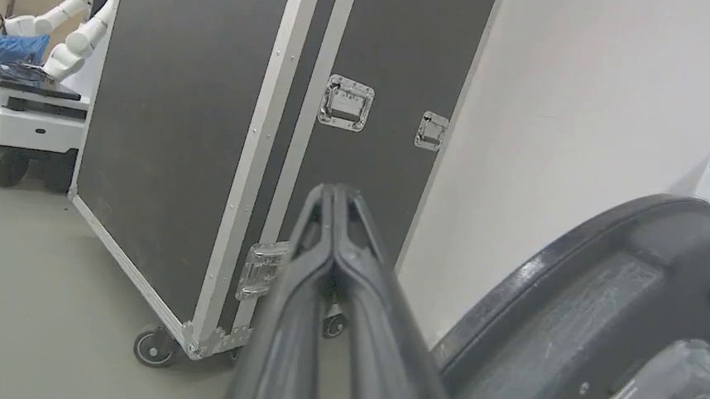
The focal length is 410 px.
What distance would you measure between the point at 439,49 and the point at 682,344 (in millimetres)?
891

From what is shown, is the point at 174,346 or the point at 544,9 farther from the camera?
the point at 544,9

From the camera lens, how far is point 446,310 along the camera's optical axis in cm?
128.0

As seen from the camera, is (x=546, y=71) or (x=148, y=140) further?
(x=546, y=71)

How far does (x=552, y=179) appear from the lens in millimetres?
1072

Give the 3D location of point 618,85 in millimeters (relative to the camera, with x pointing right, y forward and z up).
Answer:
(637, 968, 276)

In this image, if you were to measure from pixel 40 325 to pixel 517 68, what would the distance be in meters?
1.389

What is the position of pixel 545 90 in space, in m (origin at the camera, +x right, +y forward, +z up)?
(0.511, 1.078, 0.293)

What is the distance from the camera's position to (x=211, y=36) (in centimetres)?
78.8

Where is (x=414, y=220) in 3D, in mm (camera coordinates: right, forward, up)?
(185, 1294, -64)

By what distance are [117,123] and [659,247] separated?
1169 mm

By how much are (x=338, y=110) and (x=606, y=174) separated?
2.222 feet

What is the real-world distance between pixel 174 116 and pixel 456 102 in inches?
30.51

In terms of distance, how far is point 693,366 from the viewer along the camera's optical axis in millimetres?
249

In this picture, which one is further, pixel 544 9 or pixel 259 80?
pixel 544 9

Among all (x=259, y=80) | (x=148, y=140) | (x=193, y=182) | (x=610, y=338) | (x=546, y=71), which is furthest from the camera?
(x=546, y=71)

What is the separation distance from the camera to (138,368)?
36.62 inches

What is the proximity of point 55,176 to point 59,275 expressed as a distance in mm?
633

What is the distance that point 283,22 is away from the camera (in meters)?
0.663

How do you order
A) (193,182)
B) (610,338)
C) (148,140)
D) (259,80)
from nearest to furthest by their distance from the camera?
1. (610,338)
2. (259,80)
3. (193,182)
4. (148,140)

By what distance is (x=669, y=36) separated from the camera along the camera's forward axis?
0.898 m

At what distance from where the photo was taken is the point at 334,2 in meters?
0.694

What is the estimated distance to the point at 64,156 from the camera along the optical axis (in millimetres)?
1544
